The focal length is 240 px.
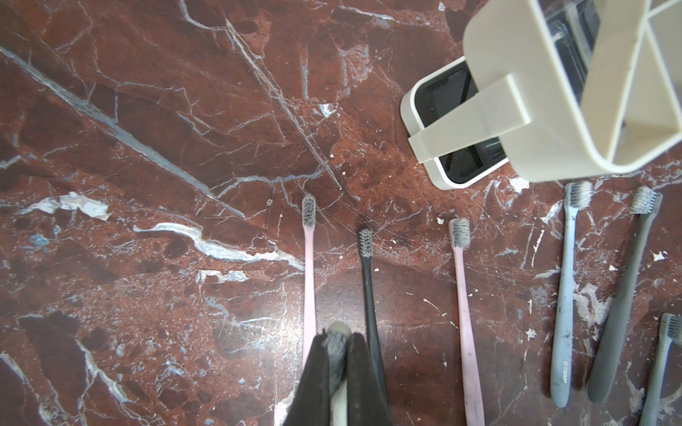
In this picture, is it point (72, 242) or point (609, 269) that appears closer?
point (72, 242)

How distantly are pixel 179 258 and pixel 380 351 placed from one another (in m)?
0.17

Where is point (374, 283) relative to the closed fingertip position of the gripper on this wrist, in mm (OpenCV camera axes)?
(28, 4, 98)

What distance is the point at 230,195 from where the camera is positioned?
7.03 inches

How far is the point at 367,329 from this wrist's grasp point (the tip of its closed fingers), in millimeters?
106

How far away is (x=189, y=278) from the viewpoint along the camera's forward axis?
178 mm

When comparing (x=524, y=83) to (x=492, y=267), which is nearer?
(x=524, y=83)

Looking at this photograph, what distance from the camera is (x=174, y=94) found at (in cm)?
17.1

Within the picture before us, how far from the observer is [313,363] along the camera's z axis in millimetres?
77

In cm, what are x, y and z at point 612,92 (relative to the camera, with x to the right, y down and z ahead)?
(10.0, -4.1, 8.7)

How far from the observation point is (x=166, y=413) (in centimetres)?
18.0

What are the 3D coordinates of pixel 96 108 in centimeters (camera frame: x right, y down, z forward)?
(-16.9, -6.8, 16.6)

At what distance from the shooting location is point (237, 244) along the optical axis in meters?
0.18

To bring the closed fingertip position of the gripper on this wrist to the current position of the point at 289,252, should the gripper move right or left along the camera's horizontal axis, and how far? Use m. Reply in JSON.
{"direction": "left", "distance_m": 0.039}

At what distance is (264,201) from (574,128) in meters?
0.17

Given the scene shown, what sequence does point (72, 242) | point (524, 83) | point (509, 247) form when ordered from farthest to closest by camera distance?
point (509, 247)
point (72, 242)
point (524, 83)

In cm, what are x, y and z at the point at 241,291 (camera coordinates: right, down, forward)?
(-7.5, 5.7, 18.2)

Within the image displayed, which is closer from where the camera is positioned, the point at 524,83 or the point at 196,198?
the point at 524,83

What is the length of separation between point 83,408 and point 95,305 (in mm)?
72

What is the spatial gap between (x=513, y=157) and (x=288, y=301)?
16.7 cm

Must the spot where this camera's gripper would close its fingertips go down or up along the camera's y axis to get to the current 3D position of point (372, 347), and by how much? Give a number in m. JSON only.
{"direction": "down", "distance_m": 0.051}

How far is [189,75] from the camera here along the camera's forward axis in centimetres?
17.2

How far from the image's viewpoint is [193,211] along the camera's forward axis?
0.577ft

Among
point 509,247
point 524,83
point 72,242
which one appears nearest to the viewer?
point 524,83

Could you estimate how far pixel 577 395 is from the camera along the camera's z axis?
0.22 metres

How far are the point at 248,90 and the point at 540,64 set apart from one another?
0.558 ft
